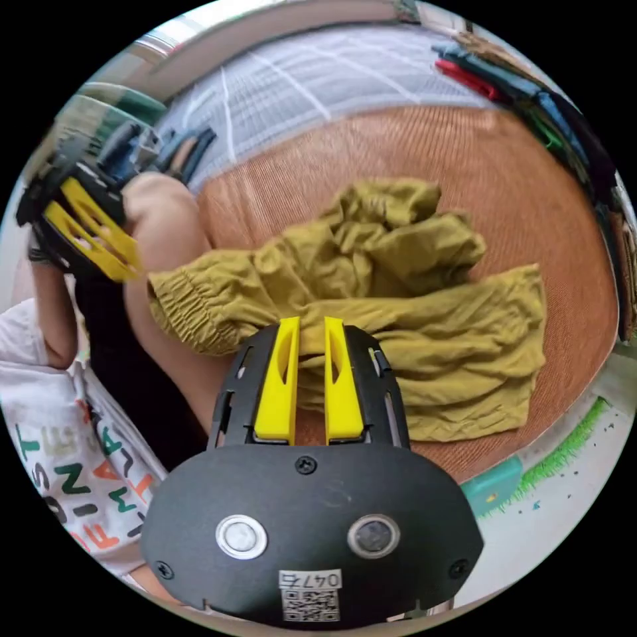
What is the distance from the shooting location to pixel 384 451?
0.047m
